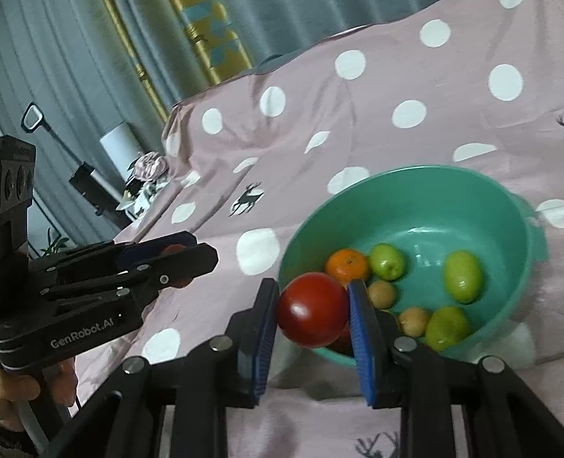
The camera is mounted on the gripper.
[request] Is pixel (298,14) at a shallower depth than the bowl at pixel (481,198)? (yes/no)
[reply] No
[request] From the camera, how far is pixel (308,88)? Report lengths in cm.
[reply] Roughly 60.2 cm
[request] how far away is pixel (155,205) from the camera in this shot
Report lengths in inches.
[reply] Roughly 28.3 in
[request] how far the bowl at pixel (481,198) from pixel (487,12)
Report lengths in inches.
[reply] Roughly 17.8 in
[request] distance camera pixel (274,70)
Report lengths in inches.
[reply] Roughly 24.7 in
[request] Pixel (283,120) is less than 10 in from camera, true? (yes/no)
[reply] No
